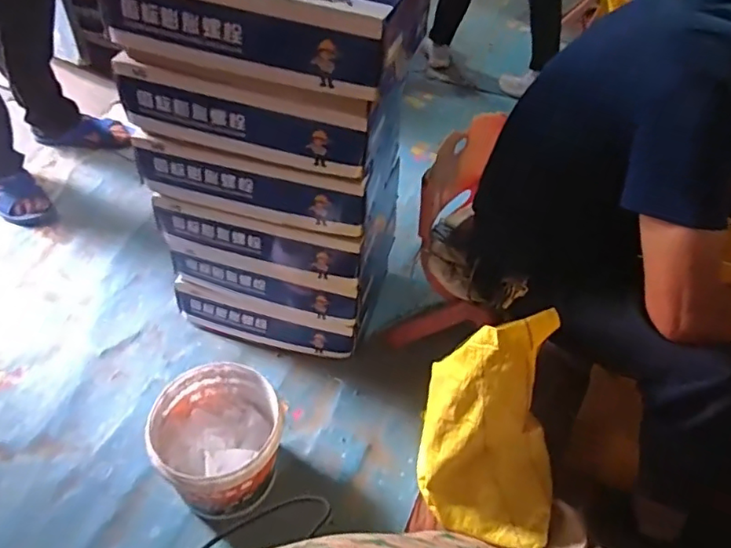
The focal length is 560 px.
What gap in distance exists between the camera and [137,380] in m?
1.195

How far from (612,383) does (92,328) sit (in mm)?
1100

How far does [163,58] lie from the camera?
815mm

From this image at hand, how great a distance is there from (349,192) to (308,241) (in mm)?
150

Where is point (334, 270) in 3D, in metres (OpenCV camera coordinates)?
(-0.055, -0.008, 1.038)

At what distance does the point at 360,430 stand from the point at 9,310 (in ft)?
2.732

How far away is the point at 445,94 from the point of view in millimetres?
2169

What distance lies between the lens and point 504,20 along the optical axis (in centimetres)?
251.0

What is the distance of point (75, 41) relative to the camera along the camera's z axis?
1.812 m

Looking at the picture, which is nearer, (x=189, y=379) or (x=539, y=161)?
(x=539, y=161)

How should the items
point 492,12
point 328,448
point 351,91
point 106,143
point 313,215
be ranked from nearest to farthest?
point 351,91
point 313,215
point 328,448
point 106,143
point 492,12

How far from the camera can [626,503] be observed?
977 mm

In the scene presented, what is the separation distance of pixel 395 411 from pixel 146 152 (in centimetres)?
68.5

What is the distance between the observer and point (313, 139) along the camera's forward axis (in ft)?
2.794

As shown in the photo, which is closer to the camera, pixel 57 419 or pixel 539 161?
pixel 539 161

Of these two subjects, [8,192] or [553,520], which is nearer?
[553,520]

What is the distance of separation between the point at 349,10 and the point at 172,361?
836 millimetres

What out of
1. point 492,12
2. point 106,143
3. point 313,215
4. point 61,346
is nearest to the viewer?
point 313,215

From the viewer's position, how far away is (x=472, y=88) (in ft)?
7.232

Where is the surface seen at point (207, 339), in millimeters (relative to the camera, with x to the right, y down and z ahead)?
(-342, 142, 1258)

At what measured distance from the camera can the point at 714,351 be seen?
701 mm

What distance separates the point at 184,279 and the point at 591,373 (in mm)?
858

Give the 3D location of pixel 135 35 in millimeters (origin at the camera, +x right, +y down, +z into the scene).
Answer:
(-323, -336, 798)
